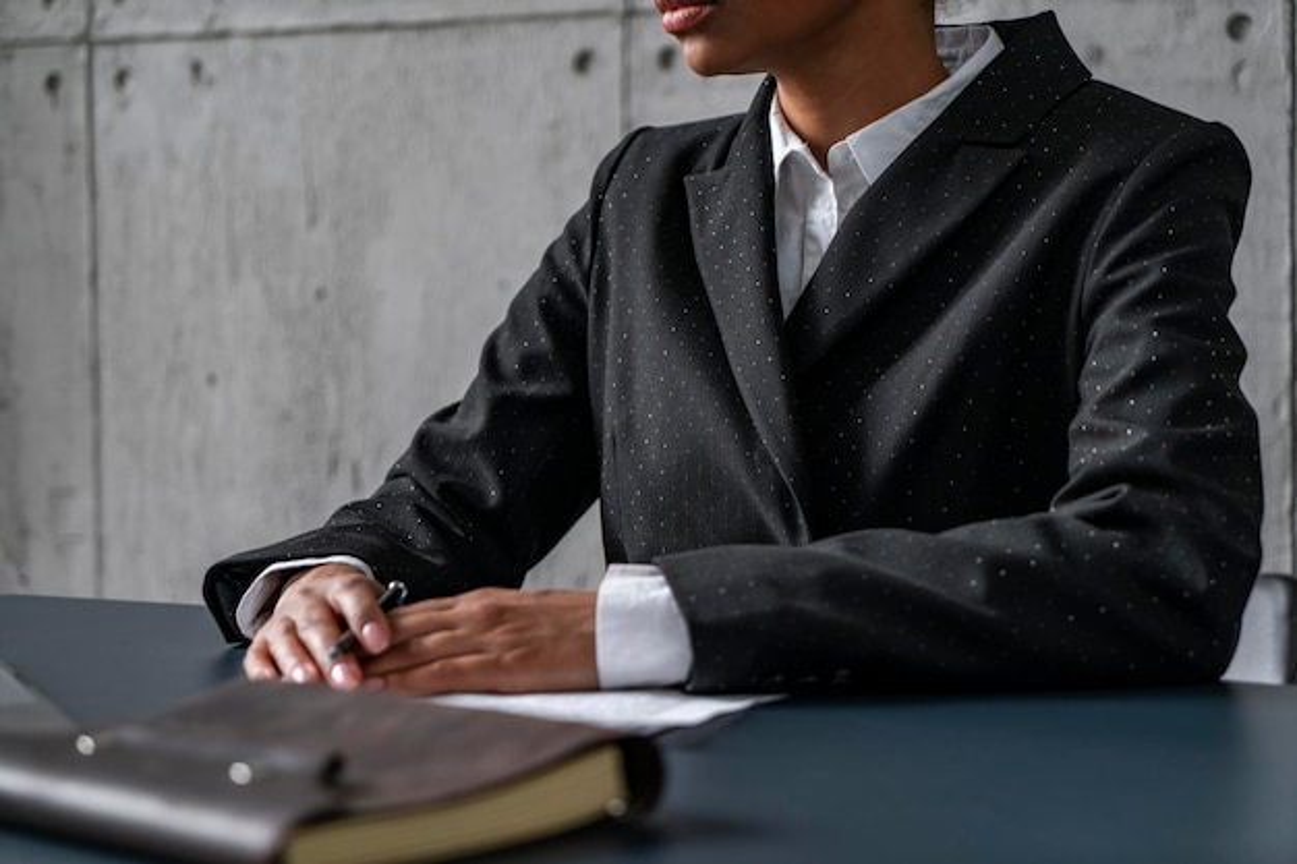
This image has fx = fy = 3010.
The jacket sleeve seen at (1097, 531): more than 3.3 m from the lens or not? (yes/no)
no
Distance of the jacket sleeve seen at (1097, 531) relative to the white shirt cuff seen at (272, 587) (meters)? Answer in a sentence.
They're about 0.51 m apart.
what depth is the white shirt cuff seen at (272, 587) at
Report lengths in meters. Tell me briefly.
1.85 m.
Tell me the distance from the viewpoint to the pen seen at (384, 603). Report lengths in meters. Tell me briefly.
1.84 m or so.
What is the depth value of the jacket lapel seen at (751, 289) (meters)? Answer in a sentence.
That's 2.00 m.
